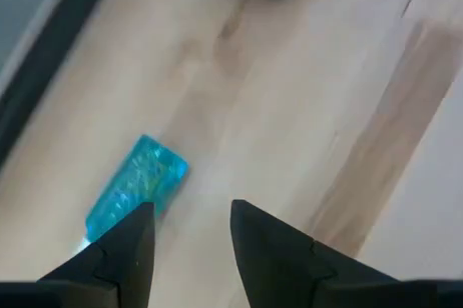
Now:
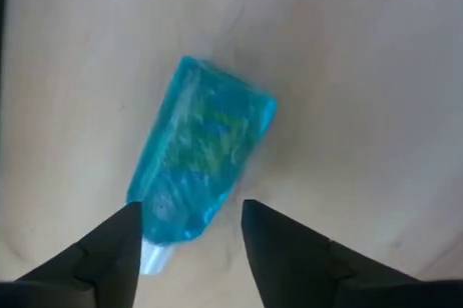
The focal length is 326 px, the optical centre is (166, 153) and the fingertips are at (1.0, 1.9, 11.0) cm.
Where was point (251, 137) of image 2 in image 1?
[172, 183]
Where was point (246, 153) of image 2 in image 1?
[167, 193]
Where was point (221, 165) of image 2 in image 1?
[152, 194]
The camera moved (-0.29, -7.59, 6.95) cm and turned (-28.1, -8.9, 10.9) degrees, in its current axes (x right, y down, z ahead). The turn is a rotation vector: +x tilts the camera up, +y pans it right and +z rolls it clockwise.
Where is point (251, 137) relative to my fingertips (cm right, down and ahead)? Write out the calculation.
In image 1: (172, 183)
Lens distortion: small
Without the rotation = (172, 183) rotated by (28.1, 8.9, -10.9) degrees = (216, 8)
Parallax in y = 8 - 137 = -129 px
Pixels from centre = 8 - 153 = -145 px
Depth = (focal length * move down - pixels from centre * move ahead) / parallax = (326 * (-7.59) - (-145) * 6.95) / (-129) = (-2474.34 - (-1007.75)) / (-129) = -1466.59 / (-129) = 11.4 cm
Right of the camera = (x - centre x) * depth / focal length = (251 - 166) * 11.4 / 326 = 3.0 cm
Down from the camera = (y - centre y) * depth / focal length = (137 - 153) * 11.4 / 326 = -0.6 cm
Offset = (right, down, depth) - fingertips = (3.0, -0.6, 11.4) - (1.0, 1.9, 11.0) = (2.0, -2.5, 0.4) cm
Between the fingers? no
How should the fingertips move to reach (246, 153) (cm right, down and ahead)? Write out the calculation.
In image 1: (167, 193)
Lens distortion: small
Without the rotation = (167, 193) rotated by (28.1, 8.9, -10.9) degrees = (212, 21)
Parallax in y = 21 - 153 = -132 px
Pixels from centre = 21 - 153 = -132 px
Depth = (focal length * move down - pixels from centre * move ahead) / parallax = (326 * (-7.59) - (-132) * 6.95) / (-132) = (-2474.34 - (-917.4)) / (-132) = -1556.94 / (-132) = 11.8 cm
Right of the camera = (x - centre x) * depth / focal length = (246 - 166) * 11.8 / 326 = 2.9 cm
Down from the camera = (y - centre y) * depth / focal length = (153 - 153) * 11.8 / 326 = 0.0 cm
Offset = (right, down, depth) - fingertips = (2.9, 0.0, 11.8) - (1.0, 1.9, 11.0) = (1.9, -1.9, 0.8) cm
Between the fingers? maybe
